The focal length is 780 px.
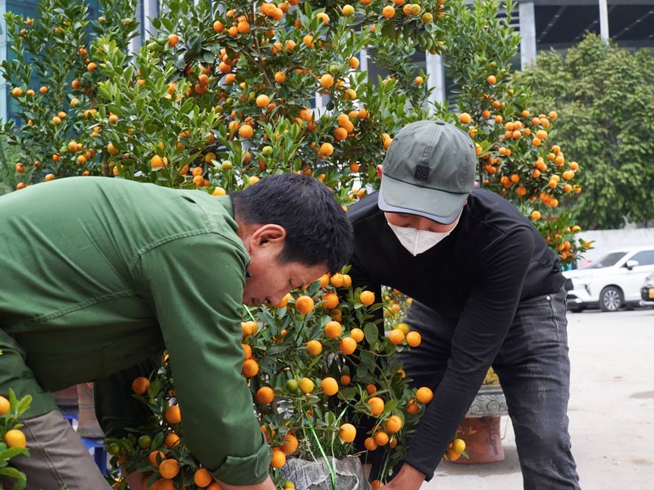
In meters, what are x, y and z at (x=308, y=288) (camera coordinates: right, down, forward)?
(-0.06, 0.14, 2.47)

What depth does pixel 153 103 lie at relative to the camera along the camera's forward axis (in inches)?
110

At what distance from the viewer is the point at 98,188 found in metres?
1.92

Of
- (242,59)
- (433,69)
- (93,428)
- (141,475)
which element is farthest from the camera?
(433,69)

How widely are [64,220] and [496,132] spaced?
151 inches

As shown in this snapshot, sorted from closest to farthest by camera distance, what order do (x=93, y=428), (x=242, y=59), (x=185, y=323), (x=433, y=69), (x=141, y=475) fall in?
(x=185, y=323), (x=141, y=475), (x=242, y=59), (x=93, y=428), (x=433, y=69)

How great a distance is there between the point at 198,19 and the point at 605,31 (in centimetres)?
3320

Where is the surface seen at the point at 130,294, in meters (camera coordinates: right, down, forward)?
(-0.46, 0.12, 1.84)

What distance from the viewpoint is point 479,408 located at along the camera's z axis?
501 cm

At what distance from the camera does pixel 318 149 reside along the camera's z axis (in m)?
3.23

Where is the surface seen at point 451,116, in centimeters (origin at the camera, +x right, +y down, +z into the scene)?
(58, -60, 362)

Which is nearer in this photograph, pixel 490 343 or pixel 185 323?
pixel 185 323

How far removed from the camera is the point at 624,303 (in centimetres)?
1834

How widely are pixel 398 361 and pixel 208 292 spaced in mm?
1496

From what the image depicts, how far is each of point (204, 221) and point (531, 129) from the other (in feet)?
12.6

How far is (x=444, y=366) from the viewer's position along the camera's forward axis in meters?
3.12

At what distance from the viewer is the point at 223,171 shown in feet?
8.91

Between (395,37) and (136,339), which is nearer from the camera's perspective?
(136,339)

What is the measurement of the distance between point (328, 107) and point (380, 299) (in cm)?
91

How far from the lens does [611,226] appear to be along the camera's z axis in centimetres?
2698

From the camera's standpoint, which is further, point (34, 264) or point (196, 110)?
point (196, 110)

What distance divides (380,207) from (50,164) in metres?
3.28

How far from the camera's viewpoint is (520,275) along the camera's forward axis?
2.62 metres
